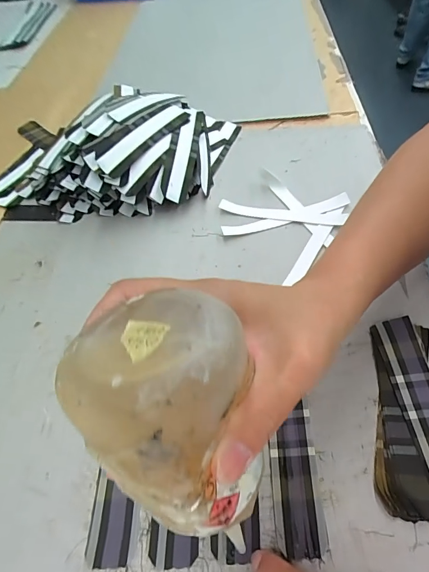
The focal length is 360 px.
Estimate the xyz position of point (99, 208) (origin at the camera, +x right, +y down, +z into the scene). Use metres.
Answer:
(-0.131, -0.087, 0.437)

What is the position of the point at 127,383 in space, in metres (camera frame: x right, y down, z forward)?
(-0.026, 0.029, 0.107)

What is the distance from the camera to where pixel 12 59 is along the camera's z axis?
31.52 inches

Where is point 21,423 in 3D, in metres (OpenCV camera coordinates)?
(-0.150, 0.108, 0.282)

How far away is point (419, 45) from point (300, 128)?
2082 millimetres

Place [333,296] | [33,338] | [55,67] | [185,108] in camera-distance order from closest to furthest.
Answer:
[333,296], [33,338], [185,108], [55,67]

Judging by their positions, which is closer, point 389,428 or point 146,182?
point 389,428

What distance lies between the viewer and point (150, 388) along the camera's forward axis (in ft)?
0.341

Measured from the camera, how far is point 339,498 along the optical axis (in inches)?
8.72

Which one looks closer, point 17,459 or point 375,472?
point 375,472

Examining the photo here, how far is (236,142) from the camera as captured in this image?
1.651 ft

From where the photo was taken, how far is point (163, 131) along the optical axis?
0.425 meters

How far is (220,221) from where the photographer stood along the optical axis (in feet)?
1.327

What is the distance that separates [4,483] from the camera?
0.254m

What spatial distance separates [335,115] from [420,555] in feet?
1.657

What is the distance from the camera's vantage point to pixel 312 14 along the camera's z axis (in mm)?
748

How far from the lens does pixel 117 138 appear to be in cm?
39.9

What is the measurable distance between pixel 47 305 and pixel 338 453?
290 mm

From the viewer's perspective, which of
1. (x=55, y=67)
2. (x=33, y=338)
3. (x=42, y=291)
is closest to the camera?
(x=33, y=338)

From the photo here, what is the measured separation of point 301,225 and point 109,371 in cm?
31.1

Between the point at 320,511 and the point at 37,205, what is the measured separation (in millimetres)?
449

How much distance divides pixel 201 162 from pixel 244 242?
0.424 feet

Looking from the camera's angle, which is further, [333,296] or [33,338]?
[33,338]
